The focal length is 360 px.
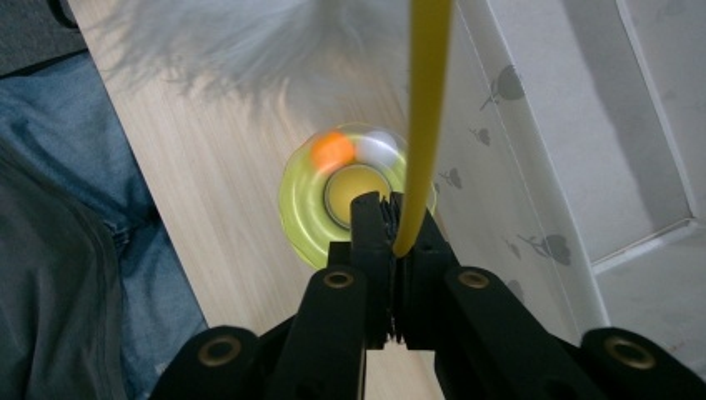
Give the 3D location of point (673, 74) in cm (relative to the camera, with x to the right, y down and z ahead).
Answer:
(33.7, -13.2, 37.7)

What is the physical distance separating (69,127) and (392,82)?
0.329m

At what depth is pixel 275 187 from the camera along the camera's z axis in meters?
0.370

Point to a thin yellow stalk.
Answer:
(425, 125)

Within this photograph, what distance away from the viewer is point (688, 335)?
0.261 m

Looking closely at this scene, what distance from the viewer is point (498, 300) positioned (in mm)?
66

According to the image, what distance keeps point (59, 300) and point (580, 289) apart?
0.411 m

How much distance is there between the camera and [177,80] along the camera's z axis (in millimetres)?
362

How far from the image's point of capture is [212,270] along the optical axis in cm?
36.5

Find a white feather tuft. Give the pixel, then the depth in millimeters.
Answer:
(240, 32), 367 millimeters

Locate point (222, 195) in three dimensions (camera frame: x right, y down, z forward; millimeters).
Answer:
(-131, -4, 366)

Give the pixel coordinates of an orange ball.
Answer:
(332, 150)

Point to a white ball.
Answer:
(377, 147)

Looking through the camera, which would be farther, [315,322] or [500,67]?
[500,67]

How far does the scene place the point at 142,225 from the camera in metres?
0.441

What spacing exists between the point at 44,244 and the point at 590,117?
55.2 cm

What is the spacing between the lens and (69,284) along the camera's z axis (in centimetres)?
33.0

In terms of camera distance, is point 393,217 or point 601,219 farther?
point 601,219

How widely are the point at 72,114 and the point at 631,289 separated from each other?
1.878 ft

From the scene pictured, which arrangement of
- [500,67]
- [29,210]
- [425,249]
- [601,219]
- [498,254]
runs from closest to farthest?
1. [425,249]
2. [500,67]
3. [498,254]
4. [29,210]
5. [601,219]

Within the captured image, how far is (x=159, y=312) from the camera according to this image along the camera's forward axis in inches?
15.20
